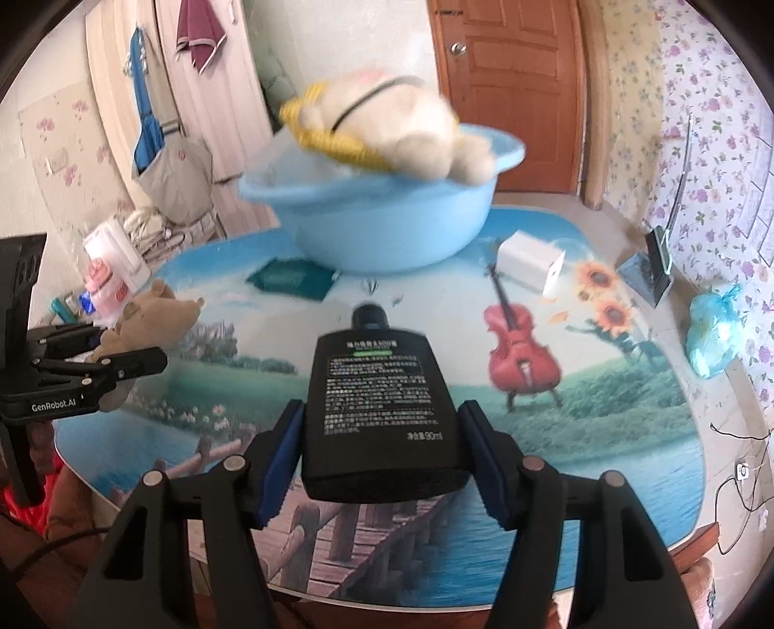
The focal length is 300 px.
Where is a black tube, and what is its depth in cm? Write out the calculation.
Location: (377, 386)
Endpoints: (306, 404), (453, 404)
Apparent span = 453 − 306 = 147 px
Real span ≈ 5.2 cm
Distance = focal length × real span ÷ apparent span = 300 × 5.2 ÷ 147 = 10.6 cm
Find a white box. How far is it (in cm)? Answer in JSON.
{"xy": [530, 258], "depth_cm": 19.3}
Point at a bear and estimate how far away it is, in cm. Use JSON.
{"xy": [155, 314], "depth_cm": 15.6}
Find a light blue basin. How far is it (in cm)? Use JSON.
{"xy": [387, 227], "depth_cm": 18.6}
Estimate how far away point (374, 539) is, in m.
0.11
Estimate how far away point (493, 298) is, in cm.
20.4
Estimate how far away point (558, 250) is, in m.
0.20
